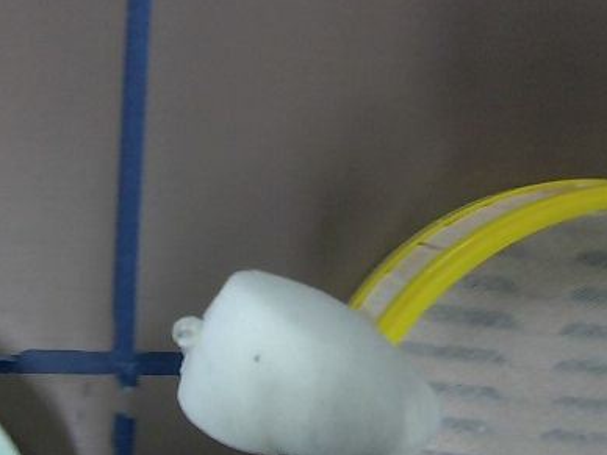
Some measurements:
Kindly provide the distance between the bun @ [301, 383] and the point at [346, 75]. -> Around 0.177 m
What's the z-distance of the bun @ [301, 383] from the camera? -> Around 0.168 m
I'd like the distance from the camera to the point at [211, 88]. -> Around 0.306 m
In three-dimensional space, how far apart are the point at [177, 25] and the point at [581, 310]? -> Around 0.202 m
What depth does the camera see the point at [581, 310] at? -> Around 0.295 m
